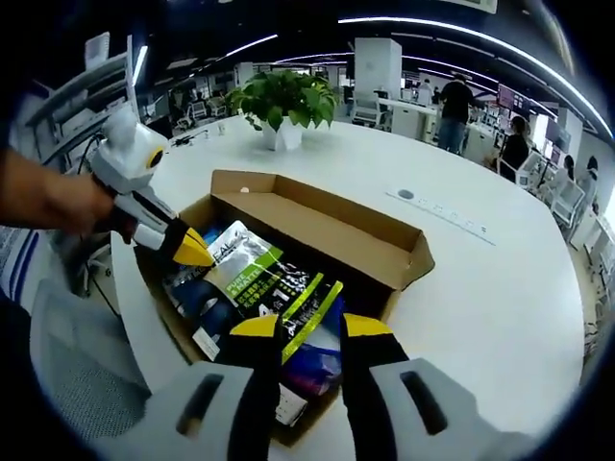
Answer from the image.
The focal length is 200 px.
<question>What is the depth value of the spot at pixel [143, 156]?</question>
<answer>145 mm.</answer>
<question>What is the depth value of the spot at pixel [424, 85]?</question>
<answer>3762 mm.</answer>
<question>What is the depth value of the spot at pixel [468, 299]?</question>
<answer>222 mm.</answer>
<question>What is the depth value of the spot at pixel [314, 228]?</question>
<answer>271 mm.</answer>
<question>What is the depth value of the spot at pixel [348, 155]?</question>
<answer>633 mm.</answer>
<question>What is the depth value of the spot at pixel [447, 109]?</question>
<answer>1771 mm.</answer>
